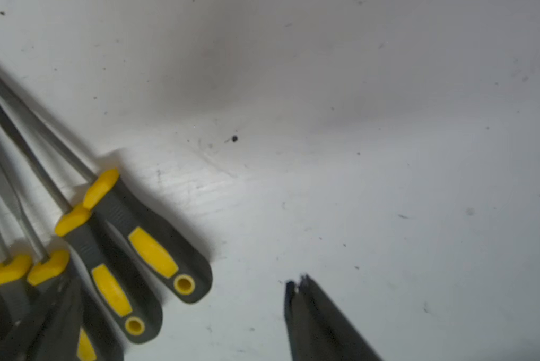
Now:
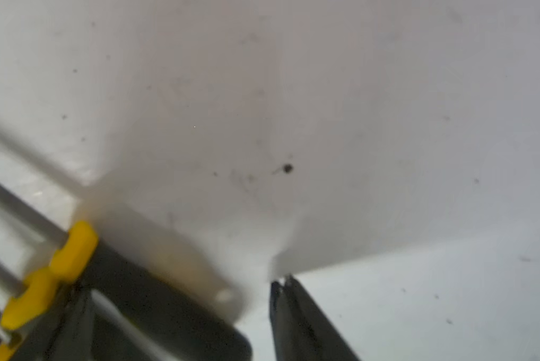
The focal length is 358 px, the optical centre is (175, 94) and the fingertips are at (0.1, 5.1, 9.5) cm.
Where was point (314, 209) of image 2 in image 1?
[254, 170]
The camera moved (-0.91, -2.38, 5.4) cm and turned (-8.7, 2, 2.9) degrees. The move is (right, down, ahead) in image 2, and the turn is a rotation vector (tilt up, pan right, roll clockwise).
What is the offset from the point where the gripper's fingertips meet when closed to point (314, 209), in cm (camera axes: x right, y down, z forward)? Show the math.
Same point in image 1: (254, 170)
Lens distortion: small
Corrected for the turn = (254, 170) rotated by (8.7, -2, -2.9) degrees = (242, 111)
Parallax in y = 111 - 209 = -98 px
Pixels from centre = 111 - 94 = 17 px
Depth = (focal length * move down - pixels from centre * move ahead) / parallax = (358 * (-2.38) - 17 * 5.4) / (-98) = (-852.04 - 91.8) / (-98) = -943.84 / (-98) = 9.6 cm
Right of the camera ~ 3.7 cm
Down from the camera ~ 2.9 cm
Offset = (right, down, depth) - fingertips = (3.7, 2.9, 9.6) - (0.1, 5.1, 9.5) = (3.6, -2.2, 0.1) cm
Between the fingers? no
